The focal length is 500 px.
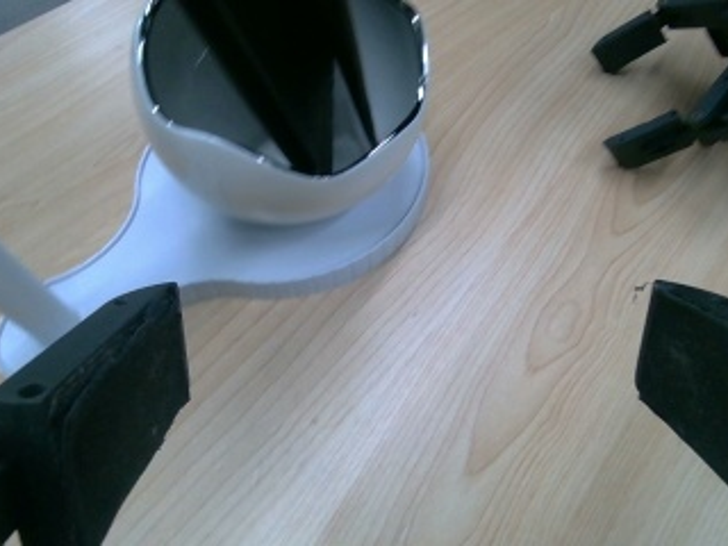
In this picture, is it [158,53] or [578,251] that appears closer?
[158,53]

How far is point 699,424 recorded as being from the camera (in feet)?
0.26

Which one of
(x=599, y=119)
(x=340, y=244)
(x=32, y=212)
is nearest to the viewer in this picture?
(x=340, y=244)

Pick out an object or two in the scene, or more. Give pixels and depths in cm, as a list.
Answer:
- round cup [217, 171]: 19.9 cm
- white holder [251, 244]: 25.4 cm

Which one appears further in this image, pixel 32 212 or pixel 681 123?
pixel 32 212

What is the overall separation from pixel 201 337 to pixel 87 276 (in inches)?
2.66

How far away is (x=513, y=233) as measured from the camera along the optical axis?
271 mm

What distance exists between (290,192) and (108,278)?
0.11m

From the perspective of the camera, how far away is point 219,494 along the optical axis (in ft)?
0.66

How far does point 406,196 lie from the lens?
26.9cm

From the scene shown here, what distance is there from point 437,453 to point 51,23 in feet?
1.45

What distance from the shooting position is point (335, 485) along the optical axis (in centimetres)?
20.1

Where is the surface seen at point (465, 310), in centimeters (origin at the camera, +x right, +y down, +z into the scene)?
(5.0, 1.8, 24.5)

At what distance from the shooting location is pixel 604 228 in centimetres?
27.2

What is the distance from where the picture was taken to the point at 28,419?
0.06 metres

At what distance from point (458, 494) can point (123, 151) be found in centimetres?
27.8

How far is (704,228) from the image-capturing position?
0.27 m

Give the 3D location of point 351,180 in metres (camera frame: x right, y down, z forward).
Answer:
(-0.005, -0.039, 0.210)
